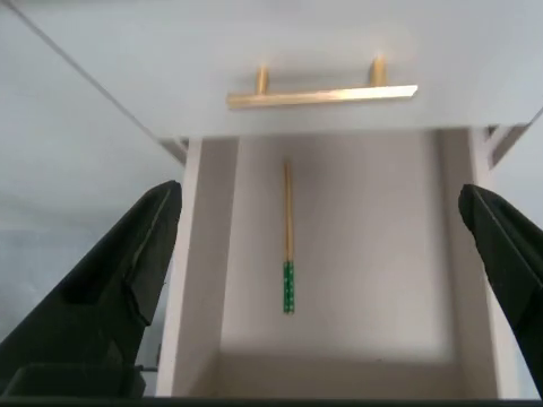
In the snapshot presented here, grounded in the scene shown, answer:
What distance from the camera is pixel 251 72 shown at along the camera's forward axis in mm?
268

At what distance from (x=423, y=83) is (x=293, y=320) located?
1.207 feet

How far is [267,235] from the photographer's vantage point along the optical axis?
56.0 cm

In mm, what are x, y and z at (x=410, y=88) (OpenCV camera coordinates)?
(102, -84, 265)

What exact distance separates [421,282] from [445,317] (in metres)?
0.053

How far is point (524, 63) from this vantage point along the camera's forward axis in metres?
0.242

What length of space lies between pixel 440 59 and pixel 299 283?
36.9 cm

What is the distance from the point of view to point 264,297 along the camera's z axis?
534 millimetres

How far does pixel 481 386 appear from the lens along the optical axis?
1.254ft

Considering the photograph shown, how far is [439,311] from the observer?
481 mm

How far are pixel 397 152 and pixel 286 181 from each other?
0.570 feet

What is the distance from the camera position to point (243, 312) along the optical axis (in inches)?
20.78

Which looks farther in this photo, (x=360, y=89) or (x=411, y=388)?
(x=411, y=388)

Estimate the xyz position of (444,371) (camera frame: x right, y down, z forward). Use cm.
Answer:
(22.2, 21.6, 45.8)

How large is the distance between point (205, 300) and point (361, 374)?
22.6 cm

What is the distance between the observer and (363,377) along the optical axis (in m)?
0.476

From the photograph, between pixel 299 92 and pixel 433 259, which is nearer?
pixel 299 92

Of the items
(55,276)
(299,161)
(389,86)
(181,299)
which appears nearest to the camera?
(389,86)

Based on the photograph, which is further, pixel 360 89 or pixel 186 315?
pixel 186 315

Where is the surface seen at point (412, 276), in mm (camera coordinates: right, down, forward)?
(197, 102, 503)

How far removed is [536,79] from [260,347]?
439mm

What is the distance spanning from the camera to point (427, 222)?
1.696 ft

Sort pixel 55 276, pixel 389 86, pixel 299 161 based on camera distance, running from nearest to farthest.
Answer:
pixel 389 86, pixel 299 161, pixel 55 276
